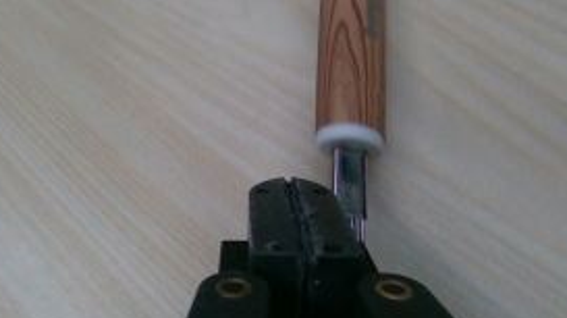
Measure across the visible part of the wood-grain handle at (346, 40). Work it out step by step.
Actual span ≈ 1.9 cm
Opposite edges: (320, 40), (383, 40)
Span in the image = 383 − 320 = 63 px
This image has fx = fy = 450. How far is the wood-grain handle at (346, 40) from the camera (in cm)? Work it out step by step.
Depth = focal length × actual span / span in the image = 450 × 1.9 / 63 = 13.6 cm
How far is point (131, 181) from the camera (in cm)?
15.4
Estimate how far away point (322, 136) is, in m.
0.130
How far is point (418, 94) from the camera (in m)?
0.150
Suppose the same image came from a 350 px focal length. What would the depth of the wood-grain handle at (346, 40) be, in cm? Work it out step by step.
Depth = focal length × actual span / span in the image = 350 × 1.9 / 63 = 10.6 cm
